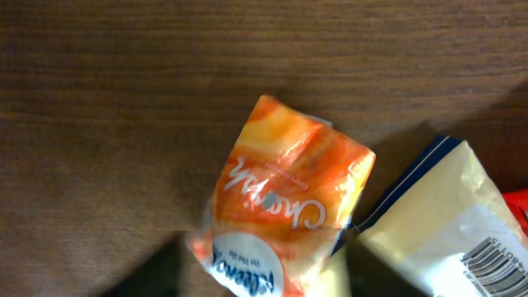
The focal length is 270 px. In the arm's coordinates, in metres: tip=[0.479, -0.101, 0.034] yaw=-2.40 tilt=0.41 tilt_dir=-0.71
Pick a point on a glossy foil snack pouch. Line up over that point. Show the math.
Glossy foil snack pouch: pixel (290, 185)
Going straight down, the gripper lands at: (262, 243)
Gap right in the image ≈ 0.010 m
Gap up in the image ≈ 0.021 m
Image right, in the arm's axes = (cos(yaw), sin(yaw)) = (cos(-2.40), sin(-2.40)) = (-0.737, -0.675)
Image up, in the arm's axes = (-sin(yaw), cos(yaw)) = (0.675, -0.737)
Move = gap right × image right + gap up × image up = 0.010 × (-0.737, -0.675) + 0.021 × (0.675, -0.737) = (0.007, -0.022) m
Target = tip + move = (0.479, -0.101) + (0.007, -0.022) = (0.486, -0.123) m
Length of the move = √(0.007² + (-0.022)²) = 0.023 m
Lined up to begin with (within 0.02 m)? 0.023 ≥ 0.02, so no
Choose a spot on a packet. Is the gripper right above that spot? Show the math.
Packet: pixel (446, 235)
Going straight down, the gripper lands at: (262, 243)
Gap right in the image ≈ 0.067 m
Gap up in the image ≈ 0.002 m
Image right, in the arm's axes = (cos(yaw), sin(yaw)) = (cos(-2.40), sin(-2.40)) = (-0.737, -0.675)
Image up, in the arm's axes = (-sin(yaw), cos(yaw)) = (0.675, -0.737)
Move = gap right × image right + gap up × image up = 0.067 × (-0.737, -0.675) + 0.002 × (0.675, -0.737) = (-0.048, -0.047) m
Target = tip + move = (0.479, -0.101) + (-0.048, -0.047) = (0.431, -0.148) m
Length of the move = √((-0.048)² + (-0.047)²) = 0.067 m
Lined up (within 0.02 m)? 0.067 ≥ 0.02, so no
